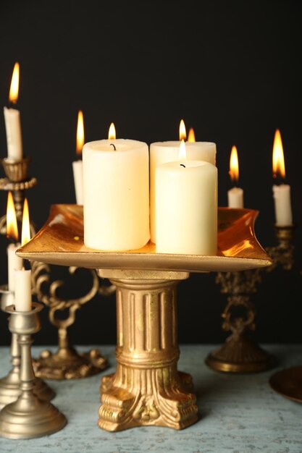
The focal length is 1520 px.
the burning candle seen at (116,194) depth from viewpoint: 5.3 ft.
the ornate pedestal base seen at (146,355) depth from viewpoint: 5.5 ft.
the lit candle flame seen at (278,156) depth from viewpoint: 5.9 ft.
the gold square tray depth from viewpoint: 5.2 ft.
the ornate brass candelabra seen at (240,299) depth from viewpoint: 6.1 ft.
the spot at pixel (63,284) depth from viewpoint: 6.7 ft.
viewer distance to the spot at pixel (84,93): 6.5 ft.
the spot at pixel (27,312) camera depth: 5.4 ft.
